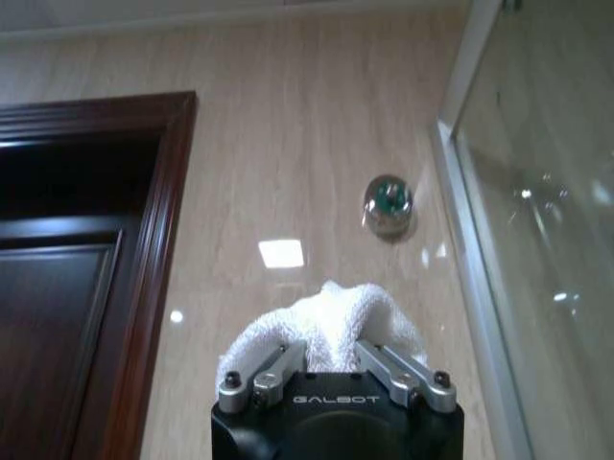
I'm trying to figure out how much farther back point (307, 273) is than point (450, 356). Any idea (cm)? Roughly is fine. 6
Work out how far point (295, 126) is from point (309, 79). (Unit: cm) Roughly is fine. 10
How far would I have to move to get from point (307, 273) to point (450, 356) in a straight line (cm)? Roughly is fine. 21
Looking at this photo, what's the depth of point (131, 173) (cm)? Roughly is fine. 62
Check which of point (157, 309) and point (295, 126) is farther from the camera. point (295, 126)
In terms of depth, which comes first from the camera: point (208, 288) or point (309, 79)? point (208, 288)
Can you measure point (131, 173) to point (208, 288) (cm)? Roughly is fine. 29
